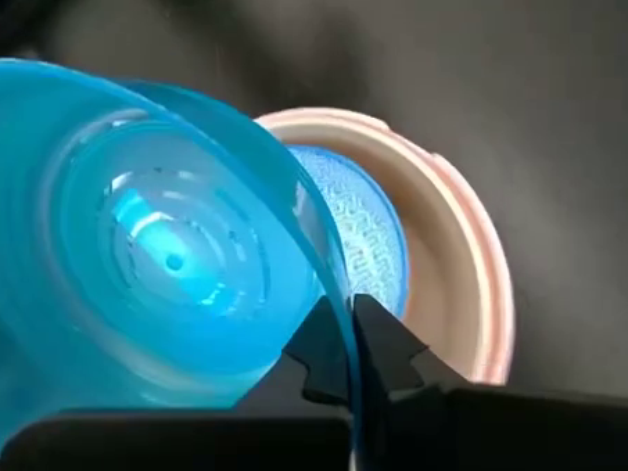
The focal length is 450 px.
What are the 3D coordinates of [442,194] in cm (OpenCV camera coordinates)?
(5.7, -1.8, 20.6)

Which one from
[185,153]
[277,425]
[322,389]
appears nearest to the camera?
[277,425]

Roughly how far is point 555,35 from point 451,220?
6.99 inches

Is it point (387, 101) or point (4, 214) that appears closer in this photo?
point (4, 214)

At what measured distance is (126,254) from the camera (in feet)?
0.451

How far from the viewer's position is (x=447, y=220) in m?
0.210

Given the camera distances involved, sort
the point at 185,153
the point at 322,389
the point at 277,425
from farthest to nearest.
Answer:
the point at 185,153 → the point at 322,389 → the point at 277,425

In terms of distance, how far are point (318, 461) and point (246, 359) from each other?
10.7cm

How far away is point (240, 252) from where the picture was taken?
0.133m

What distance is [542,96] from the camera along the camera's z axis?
294mm

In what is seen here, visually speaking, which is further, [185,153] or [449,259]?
[449,259]

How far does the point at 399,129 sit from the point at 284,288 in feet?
0.735

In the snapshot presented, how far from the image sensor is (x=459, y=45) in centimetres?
31.8

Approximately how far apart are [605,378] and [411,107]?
0.672ft

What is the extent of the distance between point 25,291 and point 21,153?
0.047m

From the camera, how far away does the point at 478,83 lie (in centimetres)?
30.9

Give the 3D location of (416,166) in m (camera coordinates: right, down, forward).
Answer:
(0.047, -0.031, 0.211)

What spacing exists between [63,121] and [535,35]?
29.8 cm

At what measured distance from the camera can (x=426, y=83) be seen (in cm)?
32.4

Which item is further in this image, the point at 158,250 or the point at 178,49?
the point at 178,49

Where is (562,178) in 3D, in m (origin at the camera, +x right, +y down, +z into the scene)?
(0.150, -0.035, 0.282)

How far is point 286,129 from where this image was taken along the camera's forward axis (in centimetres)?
23.4

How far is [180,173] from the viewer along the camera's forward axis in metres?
0.126
